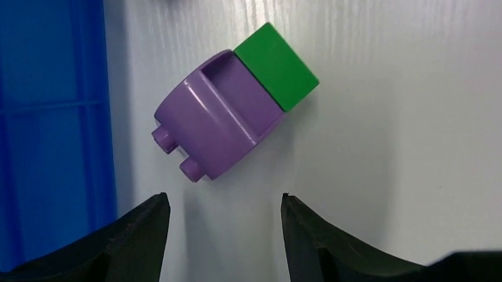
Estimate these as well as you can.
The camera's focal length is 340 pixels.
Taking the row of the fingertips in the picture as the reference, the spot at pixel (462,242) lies below it.
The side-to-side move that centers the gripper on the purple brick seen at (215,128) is 0.1 inches left.
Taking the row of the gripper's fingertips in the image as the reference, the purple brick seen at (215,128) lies above it.
